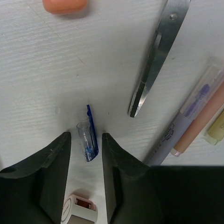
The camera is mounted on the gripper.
How deep is the orange marker at (x=213, y=105) relative to the fingertips, in the gripper's pointing direction?
Answer:
0.6 cm
How far apart are the jaw tips and the lilac pen at (x=190, y=112)?
A. 4.3 cm
B. 2.3 cm
C. 8.1 cm
D. 1.2 cm
Answer:
C
what sideways move puts the gripper in line with the orange marker at (x=213, y=105)?
A. right by 9.2 cm
B. left by 9.2 cm
Answer:
A
